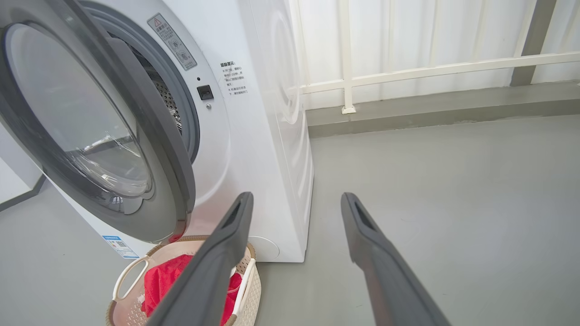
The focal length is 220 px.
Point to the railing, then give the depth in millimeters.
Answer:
[408,73], 1097 millimeters

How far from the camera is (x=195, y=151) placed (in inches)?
17.40

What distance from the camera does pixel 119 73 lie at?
0.693 ft

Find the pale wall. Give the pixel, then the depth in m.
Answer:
(430, 31), 1.065 m

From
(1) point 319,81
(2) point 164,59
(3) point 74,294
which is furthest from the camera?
(1) point 319,81

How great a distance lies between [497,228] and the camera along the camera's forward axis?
22.23 inches

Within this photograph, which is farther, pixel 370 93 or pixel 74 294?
pixel 370 93

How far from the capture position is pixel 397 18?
1055 mm

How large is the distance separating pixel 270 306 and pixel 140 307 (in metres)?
0.290

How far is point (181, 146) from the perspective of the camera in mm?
279

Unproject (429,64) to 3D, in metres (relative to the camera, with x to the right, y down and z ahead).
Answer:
(0.728, -0.500, 1.121)

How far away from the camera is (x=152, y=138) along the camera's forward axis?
24.7cm

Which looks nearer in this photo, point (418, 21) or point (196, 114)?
point (196, 114)

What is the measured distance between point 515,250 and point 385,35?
40.68 inches

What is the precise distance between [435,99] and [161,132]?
1371mm

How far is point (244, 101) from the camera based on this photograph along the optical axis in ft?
1.159

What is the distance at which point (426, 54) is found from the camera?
112.1cm

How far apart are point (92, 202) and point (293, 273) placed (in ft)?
1.656

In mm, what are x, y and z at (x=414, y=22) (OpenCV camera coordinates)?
(612, -676, 1052)
